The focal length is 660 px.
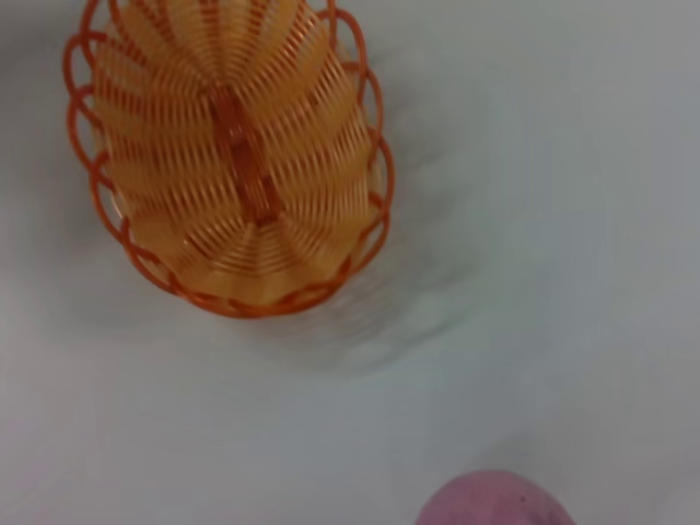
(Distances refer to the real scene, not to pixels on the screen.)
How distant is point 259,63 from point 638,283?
199 mm

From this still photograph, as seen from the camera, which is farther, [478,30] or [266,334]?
[478,30]

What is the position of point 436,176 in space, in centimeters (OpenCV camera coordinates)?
(3.7, -4.1, 30.9)

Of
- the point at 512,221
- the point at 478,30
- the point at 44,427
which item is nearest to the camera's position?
the point at 44,427

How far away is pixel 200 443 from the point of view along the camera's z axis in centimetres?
26.6

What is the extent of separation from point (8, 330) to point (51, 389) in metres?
0.033

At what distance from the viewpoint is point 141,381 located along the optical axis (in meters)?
0.274

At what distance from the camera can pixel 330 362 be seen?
278 millimetres

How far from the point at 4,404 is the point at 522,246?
0.747 ft

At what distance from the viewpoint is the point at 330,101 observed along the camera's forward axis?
0.976ft

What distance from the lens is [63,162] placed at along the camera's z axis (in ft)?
1.013

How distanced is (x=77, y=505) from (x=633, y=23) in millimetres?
340

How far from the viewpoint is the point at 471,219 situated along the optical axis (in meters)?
0.302

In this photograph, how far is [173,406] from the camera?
0.889ft

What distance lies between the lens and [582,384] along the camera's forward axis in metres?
0.277

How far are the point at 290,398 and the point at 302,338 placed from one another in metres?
0.026

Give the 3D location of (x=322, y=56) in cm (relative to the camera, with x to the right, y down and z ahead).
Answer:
(-1.6, -9.4, 30.0)

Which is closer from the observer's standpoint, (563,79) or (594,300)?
(594,300)

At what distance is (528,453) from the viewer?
26.7cm

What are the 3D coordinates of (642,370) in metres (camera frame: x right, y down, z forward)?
(0.119, 0.044, 0.279)

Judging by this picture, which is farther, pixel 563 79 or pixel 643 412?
pixel 563 79

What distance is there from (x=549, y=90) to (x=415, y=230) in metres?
0.101

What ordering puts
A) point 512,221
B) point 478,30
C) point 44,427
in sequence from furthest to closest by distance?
point 478,30 > point 512,221 > point 44,427
